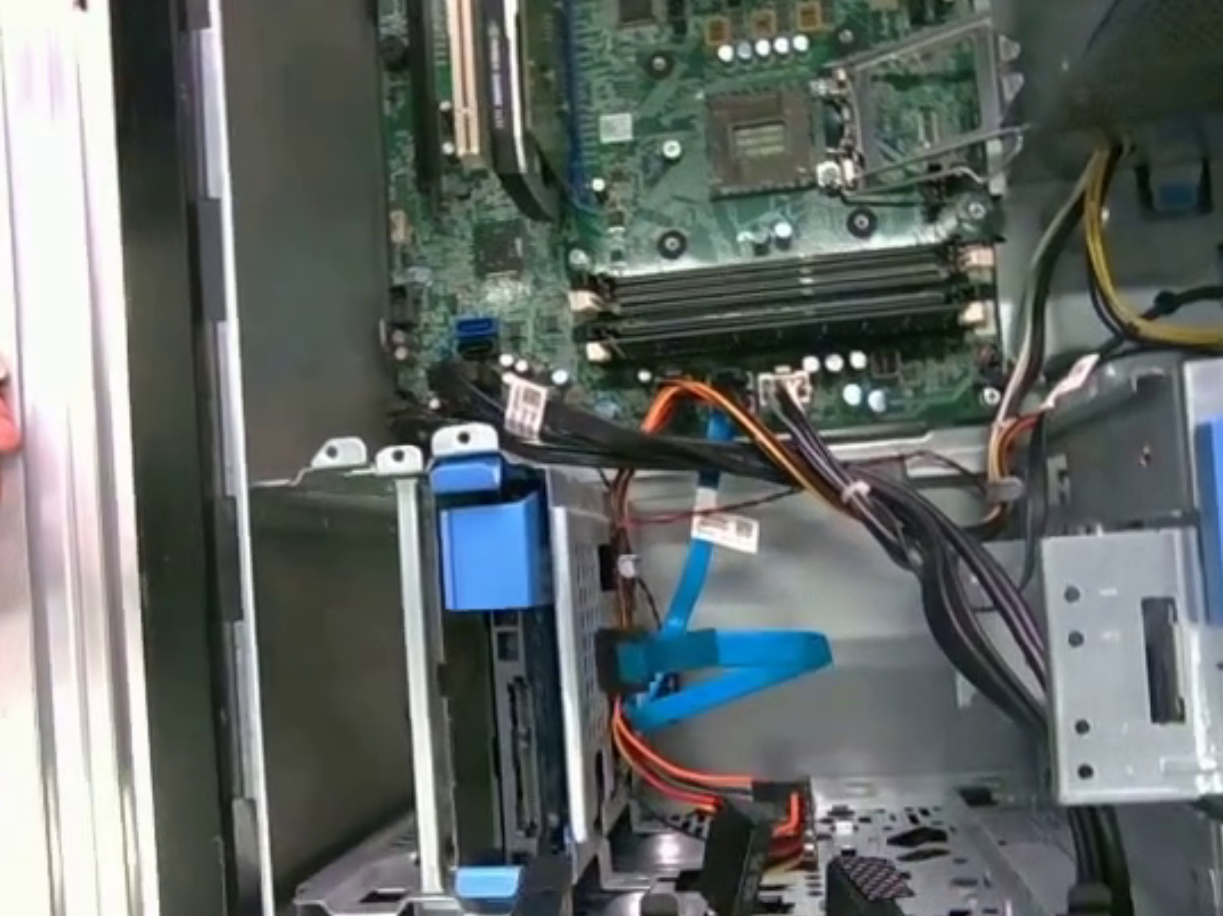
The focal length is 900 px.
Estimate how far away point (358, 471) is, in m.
0.24
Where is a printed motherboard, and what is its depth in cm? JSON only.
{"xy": [733, 189], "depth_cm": 36.1}
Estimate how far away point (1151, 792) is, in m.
0.20
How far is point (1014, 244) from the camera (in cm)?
35.6
